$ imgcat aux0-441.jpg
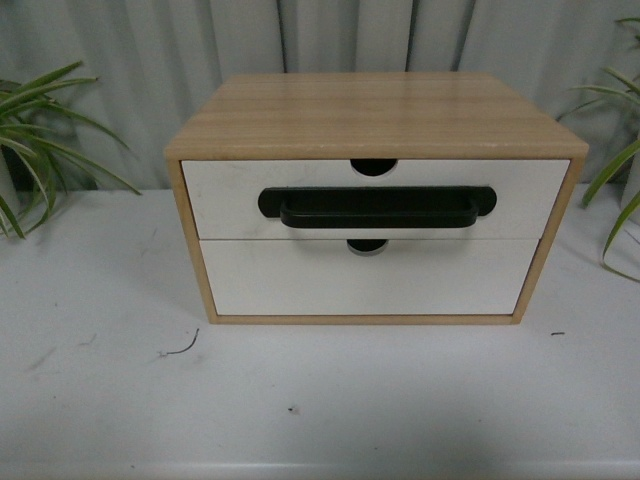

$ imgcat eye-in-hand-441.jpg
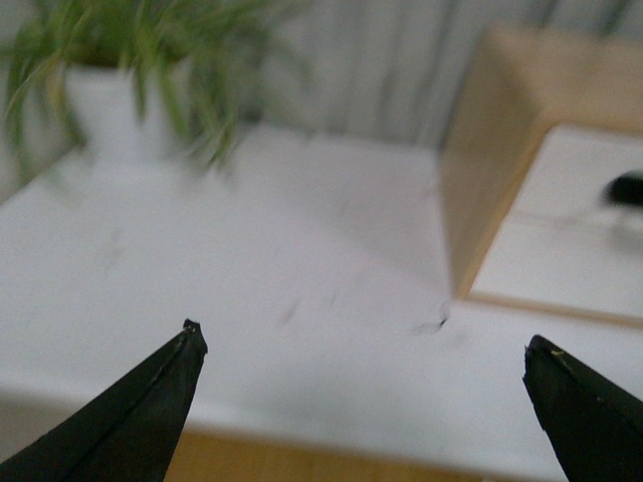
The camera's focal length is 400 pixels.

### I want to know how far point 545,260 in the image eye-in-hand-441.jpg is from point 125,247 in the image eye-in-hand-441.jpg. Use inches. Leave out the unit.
16.9

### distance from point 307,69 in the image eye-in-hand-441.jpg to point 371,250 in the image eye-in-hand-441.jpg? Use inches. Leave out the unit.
12.4

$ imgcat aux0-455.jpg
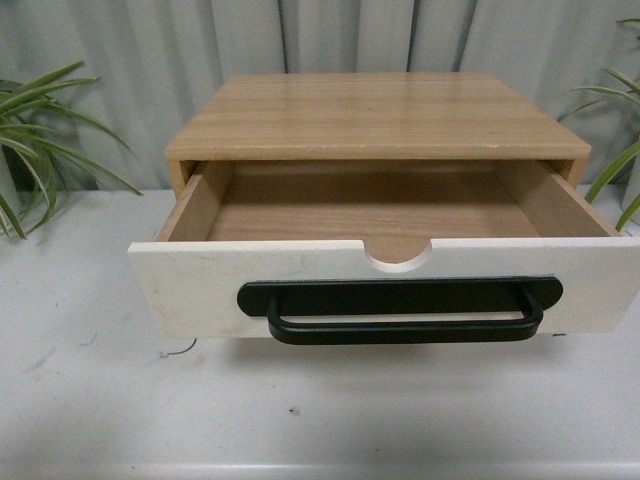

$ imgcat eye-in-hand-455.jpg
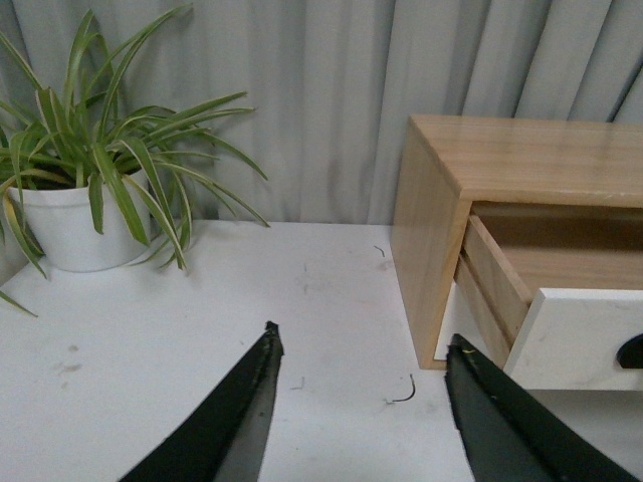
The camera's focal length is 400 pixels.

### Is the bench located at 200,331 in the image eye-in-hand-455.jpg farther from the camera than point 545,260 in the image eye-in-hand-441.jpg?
yes

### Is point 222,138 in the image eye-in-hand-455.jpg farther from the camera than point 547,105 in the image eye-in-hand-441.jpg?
yes

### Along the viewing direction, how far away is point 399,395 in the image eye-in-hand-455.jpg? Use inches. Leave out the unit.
15.9

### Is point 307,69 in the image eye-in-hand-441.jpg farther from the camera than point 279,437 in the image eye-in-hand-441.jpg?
yes

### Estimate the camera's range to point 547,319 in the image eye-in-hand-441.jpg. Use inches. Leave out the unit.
16.0

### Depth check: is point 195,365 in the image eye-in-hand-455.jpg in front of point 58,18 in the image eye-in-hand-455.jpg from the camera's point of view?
yes

